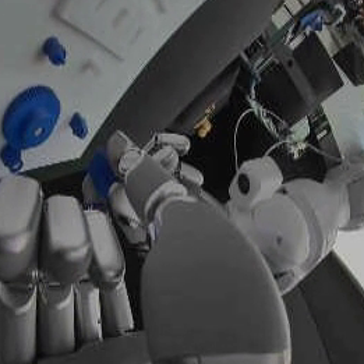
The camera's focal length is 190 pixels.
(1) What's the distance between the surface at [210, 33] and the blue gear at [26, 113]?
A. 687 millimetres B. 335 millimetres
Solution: B
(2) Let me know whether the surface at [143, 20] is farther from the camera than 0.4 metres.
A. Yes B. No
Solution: B
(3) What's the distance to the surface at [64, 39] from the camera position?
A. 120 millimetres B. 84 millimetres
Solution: A
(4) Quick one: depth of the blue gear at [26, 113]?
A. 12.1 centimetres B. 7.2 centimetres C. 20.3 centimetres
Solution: A
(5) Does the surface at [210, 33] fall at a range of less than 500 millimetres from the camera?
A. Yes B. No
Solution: A
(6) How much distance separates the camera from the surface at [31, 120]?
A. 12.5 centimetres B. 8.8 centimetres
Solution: A
